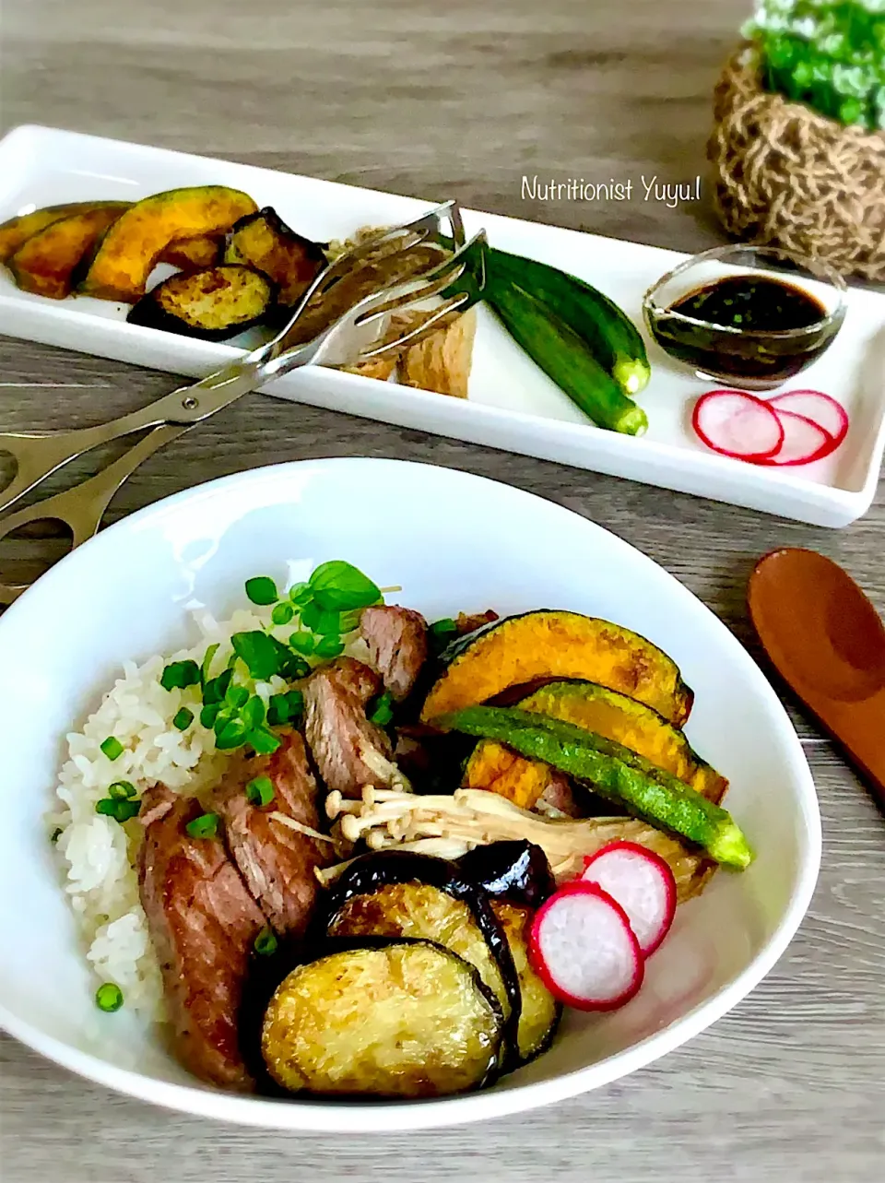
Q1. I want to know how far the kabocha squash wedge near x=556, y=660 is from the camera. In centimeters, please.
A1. About 45.7 cm

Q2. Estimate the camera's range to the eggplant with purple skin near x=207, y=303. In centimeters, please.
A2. About 60.2 cm

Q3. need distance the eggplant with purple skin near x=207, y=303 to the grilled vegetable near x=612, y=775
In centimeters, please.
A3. About 26.6 cm

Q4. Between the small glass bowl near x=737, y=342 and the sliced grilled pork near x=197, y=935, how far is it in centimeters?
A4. About 29.9 cm

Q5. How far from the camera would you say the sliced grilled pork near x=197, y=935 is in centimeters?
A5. About 40.8 cm

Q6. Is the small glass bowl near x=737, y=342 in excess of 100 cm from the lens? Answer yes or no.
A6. No

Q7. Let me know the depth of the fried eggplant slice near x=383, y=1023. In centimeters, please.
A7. About 38.5 cm

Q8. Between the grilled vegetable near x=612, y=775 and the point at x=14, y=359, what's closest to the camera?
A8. The grilled vegetable near x=612, y=775

